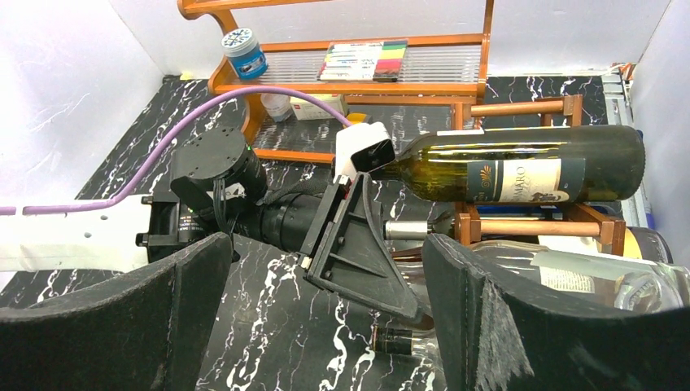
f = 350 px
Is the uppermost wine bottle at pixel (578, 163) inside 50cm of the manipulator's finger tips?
yes

